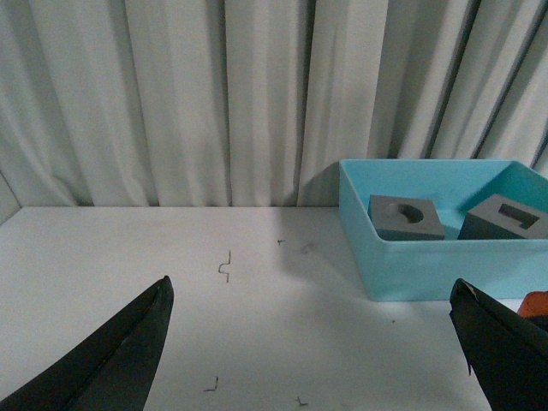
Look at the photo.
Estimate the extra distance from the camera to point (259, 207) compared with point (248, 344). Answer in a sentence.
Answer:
In this image, point (259, 207) is behind point (248, 344) by roughly 9.8 inches.
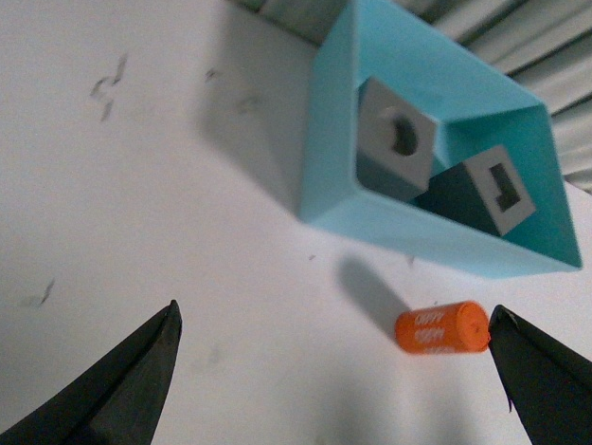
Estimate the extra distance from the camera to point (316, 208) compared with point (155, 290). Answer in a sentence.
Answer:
In this image, point (316, 208) is behind point (155, 290) by roughly 1.9 inches.
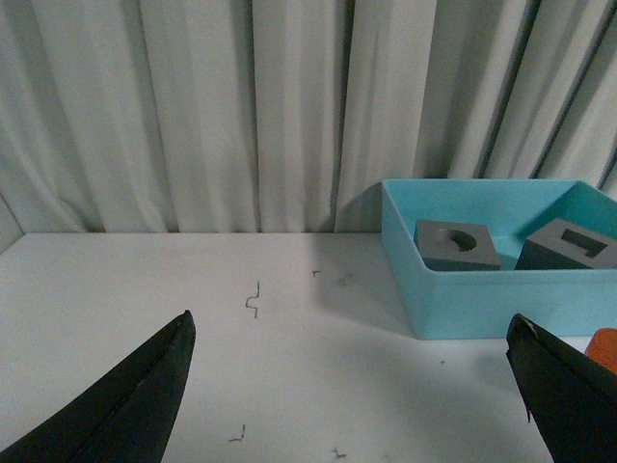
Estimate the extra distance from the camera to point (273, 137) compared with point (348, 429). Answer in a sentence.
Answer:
In this image, point (273, 137) is behind point (348, 429) by roughly 7.1 inches.
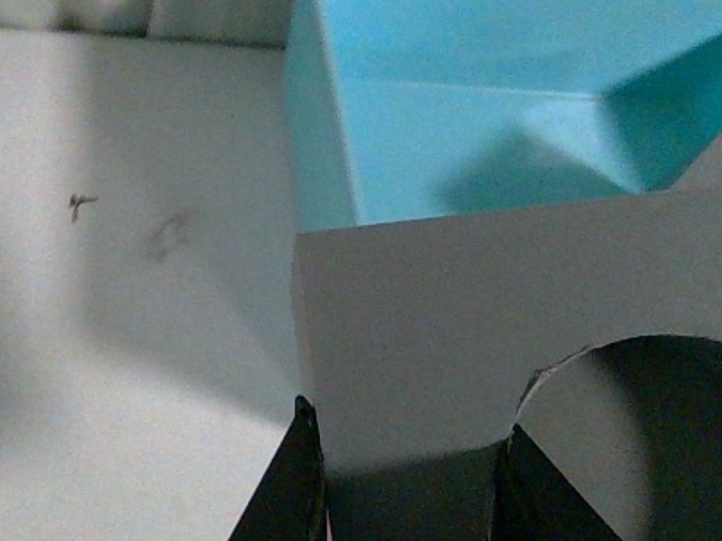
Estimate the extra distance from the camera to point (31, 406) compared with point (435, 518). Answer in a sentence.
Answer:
In this image, point (31, 406) is behind point (435, 518) by roughly 8.1 inches.
